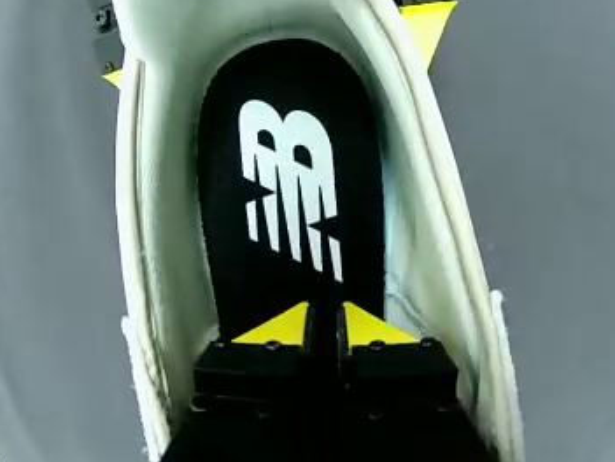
### Which is closest to the camera between point [97, 357] and point [289, 258]? Answer in a sentence.
Looking at point [97, 357] and point [289, 258], the camera sits closer to point [289, 258].

### what is distance of point [351, 144] to the camera
Answer in a sentence.
In camera coordinates, point [351, 144] has a depth of 0.103m.

### Of point [205, 139] and point [23, 42], which one is farther from the camera? Answer in a sentence.
Comparing point [205, 139] and point [23, 42], the more distant object is point [23, 42].

### Quick check: how far is point [351, 144] from point [104, 72]? Answer in a sentence.
The direct distance between point [351, 144] and point [104, 72] works out to 0.083m.

